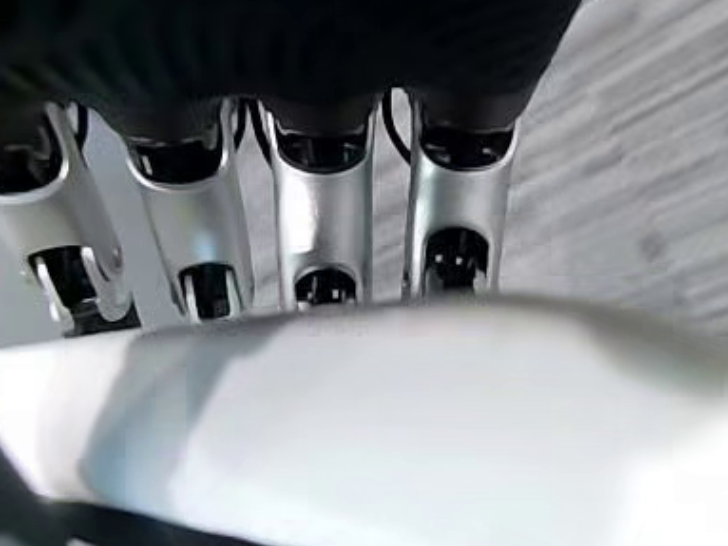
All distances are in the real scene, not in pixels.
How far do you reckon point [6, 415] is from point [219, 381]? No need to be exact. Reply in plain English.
Estimated: 3 cm.
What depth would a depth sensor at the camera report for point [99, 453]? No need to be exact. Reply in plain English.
Approximately 7 cm.
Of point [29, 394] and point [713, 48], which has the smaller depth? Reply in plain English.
Point [29, 394] is closest.
